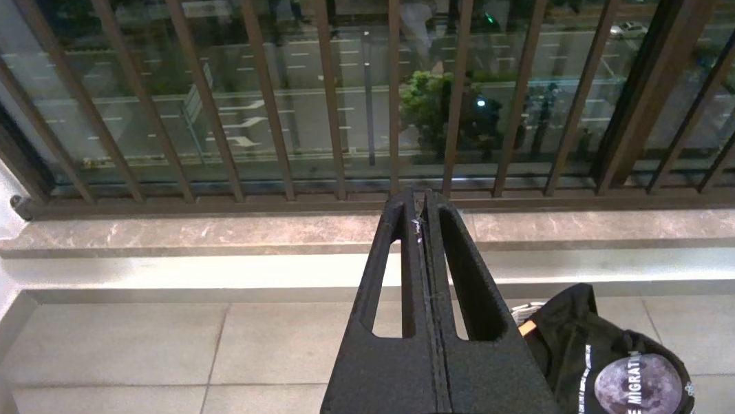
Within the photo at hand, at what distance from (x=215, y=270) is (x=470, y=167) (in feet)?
2.338

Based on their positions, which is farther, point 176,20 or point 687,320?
point 687,320

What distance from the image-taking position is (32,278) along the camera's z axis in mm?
1253

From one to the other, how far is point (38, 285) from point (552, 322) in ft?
4.428

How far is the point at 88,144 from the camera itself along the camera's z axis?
1065mm

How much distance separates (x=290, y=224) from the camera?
1.131 meters

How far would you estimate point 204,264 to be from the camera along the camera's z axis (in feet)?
3.904

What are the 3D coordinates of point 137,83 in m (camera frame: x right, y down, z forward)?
(-0.449, -0.242, 0.902)

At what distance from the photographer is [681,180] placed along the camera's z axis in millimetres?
1089

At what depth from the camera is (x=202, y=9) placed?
2.652 ft

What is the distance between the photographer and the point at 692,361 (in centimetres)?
110.9

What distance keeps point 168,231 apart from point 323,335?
47.7cm

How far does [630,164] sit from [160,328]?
1286 millimetres

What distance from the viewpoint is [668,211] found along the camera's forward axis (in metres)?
1.099

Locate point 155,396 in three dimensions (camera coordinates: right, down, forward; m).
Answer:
(-0.531, 0.475, 1.128)

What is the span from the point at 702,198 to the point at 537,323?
1.947 feet

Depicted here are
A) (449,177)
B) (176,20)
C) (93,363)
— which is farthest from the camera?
(93,363)

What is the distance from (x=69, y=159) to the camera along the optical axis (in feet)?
3.474

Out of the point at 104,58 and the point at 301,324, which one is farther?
the point at 301,324

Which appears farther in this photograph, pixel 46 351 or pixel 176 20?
pixel 46 351

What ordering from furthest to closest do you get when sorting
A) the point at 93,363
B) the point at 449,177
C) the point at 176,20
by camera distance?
the point at 93,363
the point at 449,177
the point at 176,20

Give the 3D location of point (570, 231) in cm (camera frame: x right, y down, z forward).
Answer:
(49.1, 5.8, 108.1)

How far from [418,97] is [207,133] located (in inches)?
18.38
